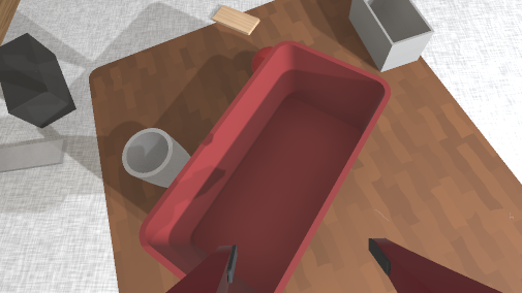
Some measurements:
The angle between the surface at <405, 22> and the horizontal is 90°.
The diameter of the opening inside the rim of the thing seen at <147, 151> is 40 millimetres.
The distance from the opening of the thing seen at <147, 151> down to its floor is 57 millimetres.
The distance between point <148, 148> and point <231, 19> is 214 millimetres.
